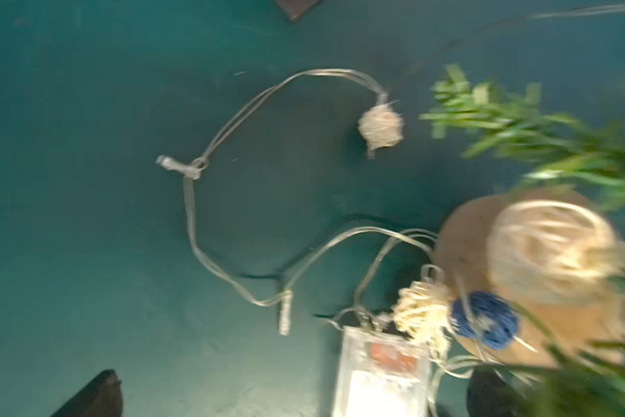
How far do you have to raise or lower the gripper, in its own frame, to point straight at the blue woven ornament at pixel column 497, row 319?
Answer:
5.0 centimeters down.
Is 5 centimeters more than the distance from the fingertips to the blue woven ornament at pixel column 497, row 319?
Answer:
No.
